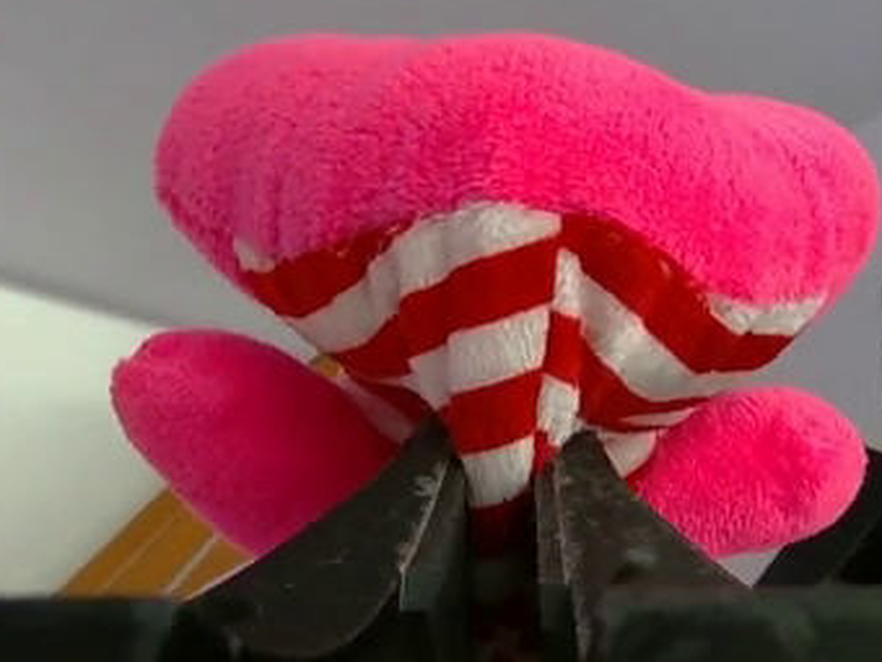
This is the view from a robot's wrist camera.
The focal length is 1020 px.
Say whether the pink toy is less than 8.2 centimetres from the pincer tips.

Yep

